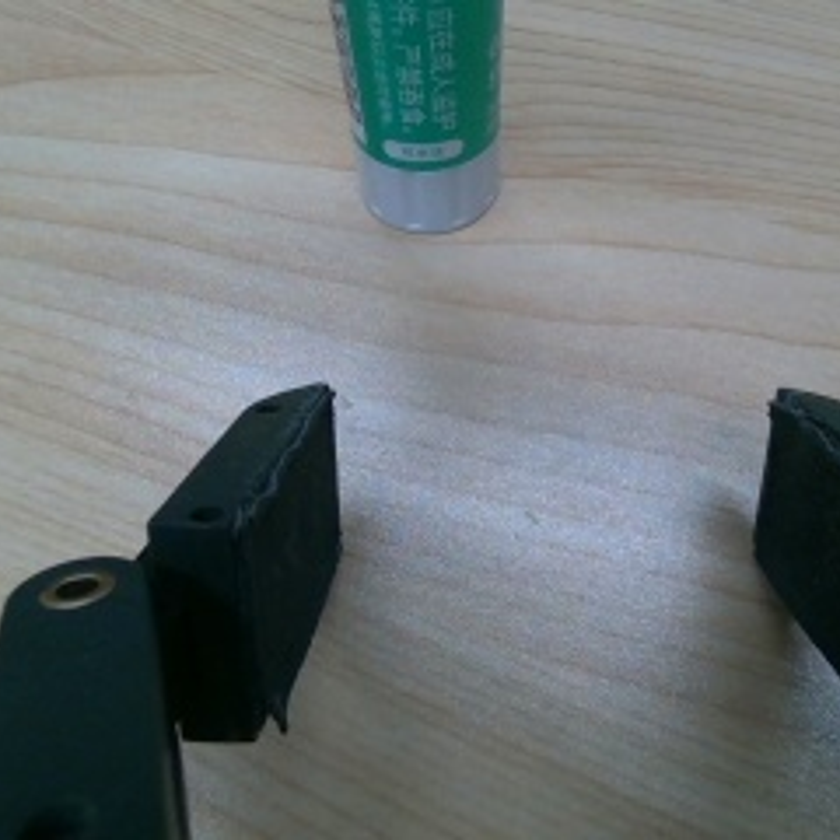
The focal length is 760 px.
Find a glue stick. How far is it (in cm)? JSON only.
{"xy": [421, 43], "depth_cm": 10.2}
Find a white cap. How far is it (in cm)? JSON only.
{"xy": [425, 201], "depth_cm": 12.7}
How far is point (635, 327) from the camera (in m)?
0.124
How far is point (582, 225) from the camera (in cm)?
13.5
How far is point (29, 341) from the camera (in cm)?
12.2
